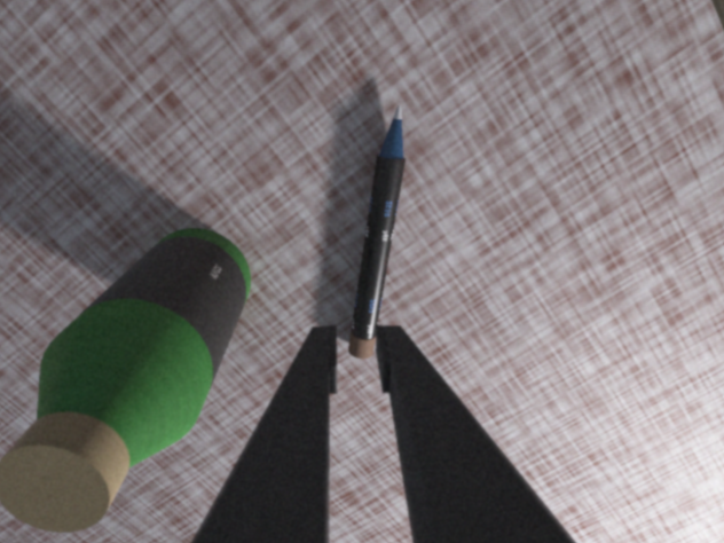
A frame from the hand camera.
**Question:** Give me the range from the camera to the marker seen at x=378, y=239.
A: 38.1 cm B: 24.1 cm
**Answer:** B

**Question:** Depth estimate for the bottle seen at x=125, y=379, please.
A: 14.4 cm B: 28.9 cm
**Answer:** A

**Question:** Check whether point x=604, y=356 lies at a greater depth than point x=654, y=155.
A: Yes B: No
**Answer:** A

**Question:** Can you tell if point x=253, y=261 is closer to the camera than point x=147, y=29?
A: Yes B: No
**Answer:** B

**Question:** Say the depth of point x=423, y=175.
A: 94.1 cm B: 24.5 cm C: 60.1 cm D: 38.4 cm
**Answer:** B

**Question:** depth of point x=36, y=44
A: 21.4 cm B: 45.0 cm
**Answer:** A

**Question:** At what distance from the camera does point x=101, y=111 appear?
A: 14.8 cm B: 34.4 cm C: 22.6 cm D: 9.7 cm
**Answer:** C

